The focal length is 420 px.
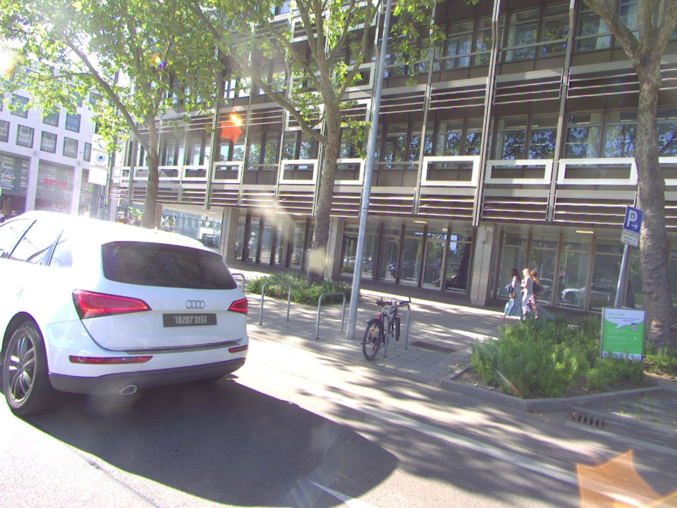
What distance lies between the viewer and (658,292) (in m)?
8.45

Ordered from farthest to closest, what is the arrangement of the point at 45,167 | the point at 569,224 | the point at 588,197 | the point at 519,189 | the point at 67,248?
the point at 45,167, the point at 519,189, the point at 569,224, the point at 588,197, the point at 67,248

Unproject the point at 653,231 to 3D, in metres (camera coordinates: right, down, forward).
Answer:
(6.60, -0.46, 8.32)

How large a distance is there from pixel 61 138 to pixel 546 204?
218 feet

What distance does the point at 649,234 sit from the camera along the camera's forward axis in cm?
838

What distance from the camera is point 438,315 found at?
12736mm

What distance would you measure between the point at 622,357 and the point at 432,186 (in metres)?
10.4

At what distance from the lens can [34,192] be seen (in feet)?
192

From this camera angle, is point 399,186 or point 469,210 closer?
point 469,210

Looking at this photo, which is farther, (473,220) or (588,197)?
(473,220)

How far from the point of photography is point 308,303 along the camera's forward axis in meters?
12.6

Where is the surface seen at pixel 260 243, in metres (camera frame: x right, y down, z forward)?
(-4.91, -0.61, 27.01)

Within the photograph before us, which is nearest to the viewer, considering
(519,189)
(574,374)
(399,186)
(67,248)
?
(67,248)

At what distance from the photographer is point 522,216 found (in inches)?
598

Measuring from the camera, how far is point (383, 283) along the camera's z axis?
70.4 ft

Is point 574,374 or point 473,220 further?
point 473,220

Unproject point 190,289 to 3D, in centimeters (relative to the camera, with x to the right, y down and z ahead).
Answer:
(-132, 31, 383)

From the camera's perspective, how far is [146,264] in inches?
166

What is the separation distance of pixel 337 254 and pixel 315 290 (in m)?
7.66

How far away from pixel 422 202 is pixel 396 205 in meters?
1.23

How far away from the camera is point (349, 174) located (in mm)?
19741

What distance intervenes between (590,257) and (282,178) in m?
14.1

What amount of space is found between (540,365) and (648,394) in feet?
5.96
